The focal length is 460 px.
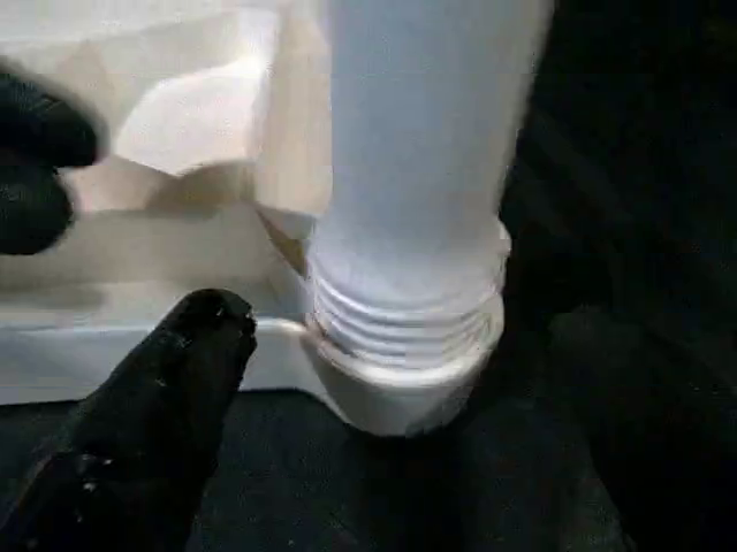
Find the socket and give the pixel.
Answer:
[403,392]

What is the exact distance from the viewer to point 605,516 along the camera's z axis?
0.167 metres
